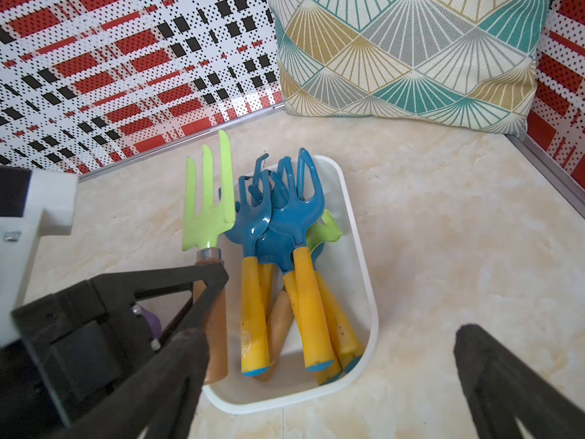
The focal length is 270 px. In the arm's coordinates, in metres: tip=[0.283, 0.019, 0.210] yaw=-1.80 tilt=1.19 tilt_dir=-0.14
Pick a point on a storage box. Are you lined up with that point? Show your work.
Storage box: at (357, 259)
Spot straight below the gripper: (380, 408)
Offset right in the picture ≈ -0.002 m
Offset up in the picture ≈ 0.103 m
Picture right, in the arm's axes = (cos(yaw), sin(yaw)) = (cos(-1.80), sin(-1.80)) = (-0.227, -0.974)
Picture up, in the arm's axes = (-sin(yaw), cos(yaw)) = (0.974, -0.227)
Move = offset right × picture right + offset up × picture up = -0.002 × (-0.227, -0.974) + 0.103 × (0.974, -0.227) = (0.101, -0.021) m
Goal = tip + move = (0.283, 0.019) + (0.101, -0.021) = (0.384, -0.002) m
Length of the move = √(0.101² + (-0.021)²) = 0.103 m
Lined up (within 0.02 m)? 0.103 ≥ 0.02, so no
